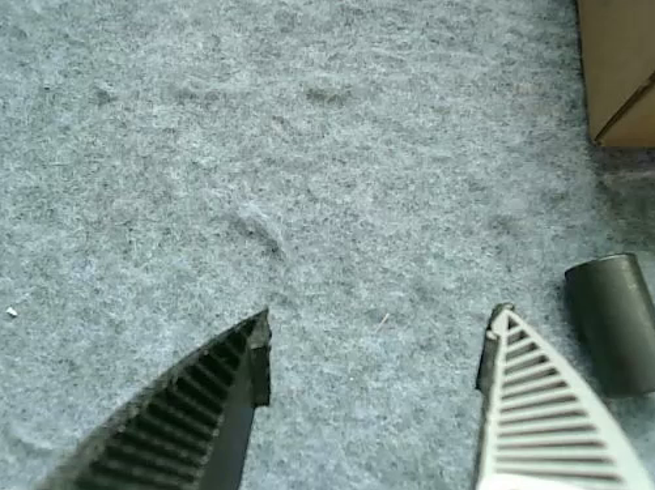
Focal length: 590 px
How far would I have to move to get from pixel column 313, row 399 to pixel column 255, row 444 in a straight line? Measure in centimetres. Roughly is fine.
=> about 2 centimetres
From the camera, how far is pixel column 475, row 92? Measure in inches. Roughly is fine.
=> about 7 inches
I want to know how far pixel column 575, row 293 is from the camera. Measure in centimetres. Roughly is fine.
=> about 16 centimetres
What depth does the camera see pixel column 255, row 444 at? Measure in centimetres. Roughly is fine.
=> about 16 centimetres
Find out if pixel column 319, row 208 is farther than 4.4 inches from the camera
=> yep
